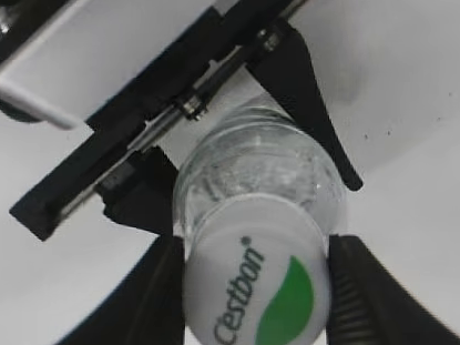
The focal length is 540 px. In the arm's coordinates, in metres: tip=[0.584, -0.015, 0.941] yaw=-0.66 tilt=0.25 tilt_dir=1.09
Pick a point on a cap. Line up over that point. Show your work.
Cap: pixel (255, 294)
Going straight down, the gripper lands at: (258, 278)
Error right in the image ~ -0.001 m
Error up in the image ~ 0.003 m
Image right, in the arm's axes = (cos(yaw), sin(yaw)) = (cos(-0.66), sin(-0.66)) = (0.790, -0.613)
Image up, in the arm's axes = (-sin(yaw), cos(yaw)) = (0.613, 0.790)
Move = error right * image right + error up * image up = -0.001 * (0.790, -0.613) + 0.003 * (0.613, 0.790) = (0.001, 0.003) m
New position = tip + move = (0.584, -0.015) + (0.001, 0.003) = (0.585, -0.012) m
Distance to move = sqrt(0.001**2 + 0.003**2) = 0.003 m
Already lined up (within 0.02 m)? 0.003 < 0.02, so yes
